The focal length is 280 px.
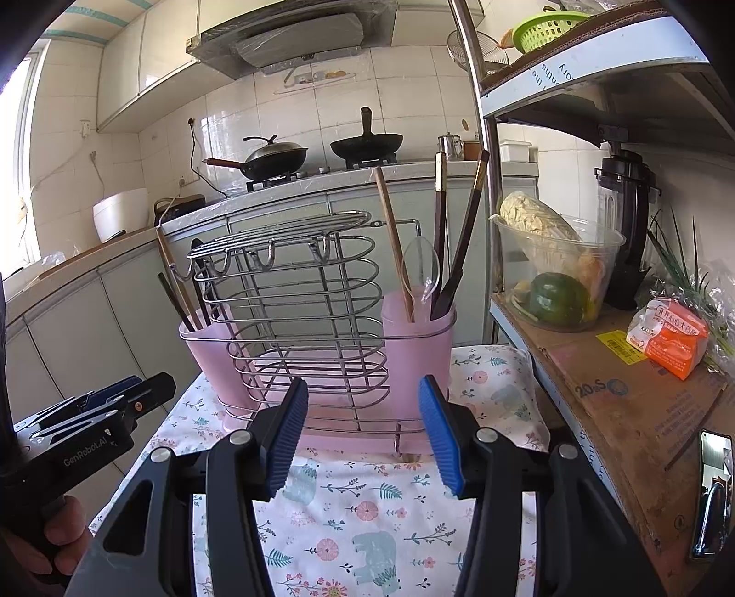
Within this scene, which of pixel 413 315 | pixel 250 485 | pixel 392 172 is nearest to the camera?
pixel 250 485

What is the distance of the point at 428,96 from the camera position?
114.2 centimetres

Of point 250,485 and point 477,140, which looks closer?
point 250,485

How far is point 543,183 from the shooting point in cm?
79.6

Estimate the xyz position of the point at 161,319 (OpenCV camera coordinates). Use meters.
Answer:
(-0.858, 0.027, 0.959)

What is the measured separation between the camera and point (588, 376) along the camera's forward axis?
27.0cm

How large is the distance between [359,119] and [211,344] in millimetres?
1423

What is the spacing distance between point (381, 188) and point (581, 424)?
32.1cm

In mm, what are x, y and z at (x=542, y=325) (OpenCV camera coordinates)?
(275, 19, 381)

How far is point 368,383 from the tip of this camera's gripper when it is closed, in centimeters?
18.6

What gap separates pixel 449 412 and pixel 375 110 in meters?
1.55

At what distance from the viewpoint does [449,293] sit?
0.21 metres

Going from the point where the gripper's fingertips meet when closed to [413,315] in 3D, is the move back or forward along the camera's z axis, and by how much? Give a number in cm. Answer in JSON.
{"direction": "forward", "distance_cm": 8.5}

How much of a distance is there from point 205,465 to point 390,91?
5.320 ft

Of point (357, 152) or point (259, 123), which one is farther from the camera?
point (259, 123)

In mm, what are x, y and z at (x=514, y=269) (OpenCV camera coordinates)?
(274, -81, 467)

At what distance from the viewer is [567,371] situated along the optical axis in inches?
11.54

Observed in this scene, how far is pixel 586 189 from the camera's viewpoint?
22.37 inches

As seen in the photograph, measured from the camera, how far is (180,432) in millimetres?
317

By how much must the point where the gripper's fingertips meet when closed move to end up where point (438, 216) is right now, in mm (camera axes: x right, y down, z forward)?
(57, -115, 86)

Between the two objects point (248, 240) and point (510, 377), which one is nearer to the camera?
point (248, 240)

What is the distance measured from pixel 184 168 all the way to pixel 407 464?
1856 mm

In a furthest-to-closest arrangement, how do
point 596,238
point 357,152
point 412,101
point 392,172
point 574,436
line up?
point 412,101, point 357,152, point 392,172, point 596,238, point 574,436

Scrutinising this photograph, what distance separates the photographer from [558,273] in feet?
1.22

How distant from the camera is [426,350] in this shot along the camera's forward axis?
0.679ft

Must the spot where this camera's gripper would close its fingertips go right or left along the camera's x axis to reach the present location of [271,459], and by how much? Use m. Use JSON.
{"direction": "left", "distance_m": 0.029}

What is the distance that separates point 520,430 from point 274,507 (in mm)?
268
